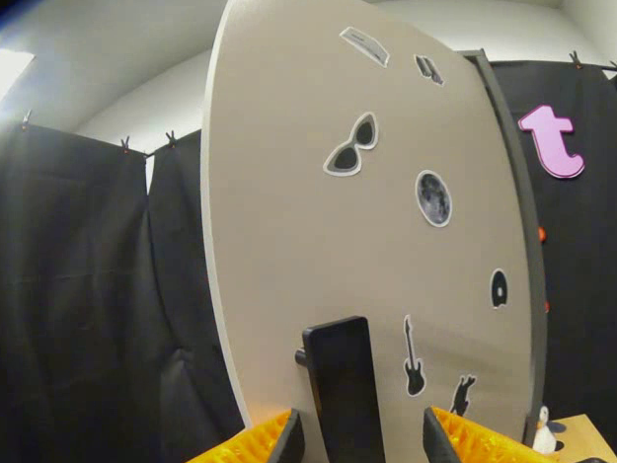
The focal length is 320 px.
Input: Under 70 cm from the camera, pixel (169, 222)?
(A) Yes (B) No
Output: B
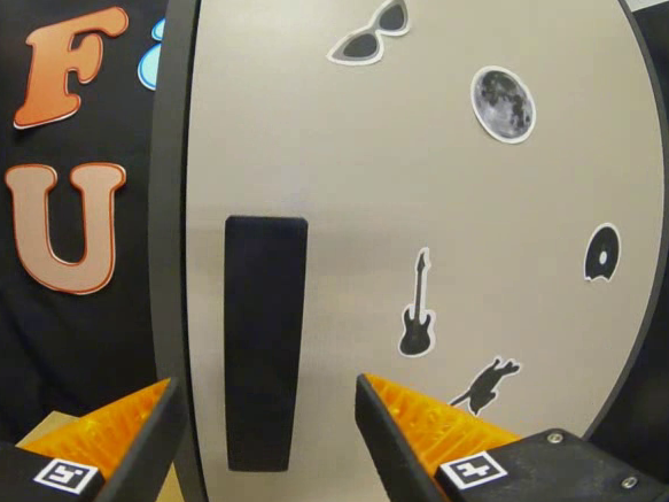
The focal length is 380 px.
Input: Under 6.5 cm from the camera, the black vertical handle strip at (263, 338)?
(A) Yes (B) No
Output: B
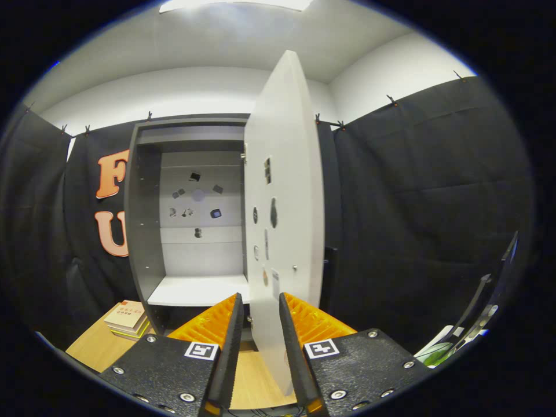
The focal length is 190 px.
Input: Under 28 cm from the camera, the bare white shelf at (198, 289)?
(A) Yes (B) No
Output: B
